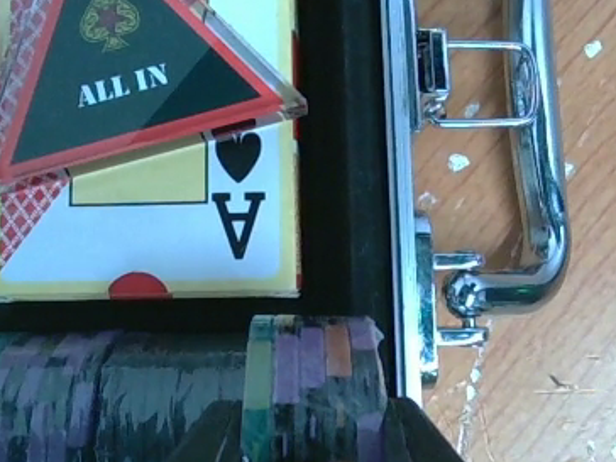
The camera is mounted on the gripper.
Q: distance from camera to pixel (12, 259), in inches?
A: Approx. 5.3 in.
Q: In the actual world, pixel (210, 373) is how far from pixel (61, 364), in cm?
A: Approx. 2.8 cm.
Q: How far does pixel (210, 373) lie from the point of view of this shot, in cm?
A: Approx. 12.4 cm.
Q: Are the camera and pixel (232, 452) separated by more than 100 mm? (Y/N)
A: N.
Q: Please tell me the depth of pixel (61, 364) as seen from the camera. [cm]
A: Approx. 12.5 cm.
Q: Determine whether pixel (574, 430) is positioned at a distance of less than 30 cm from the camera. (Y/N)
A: Y.
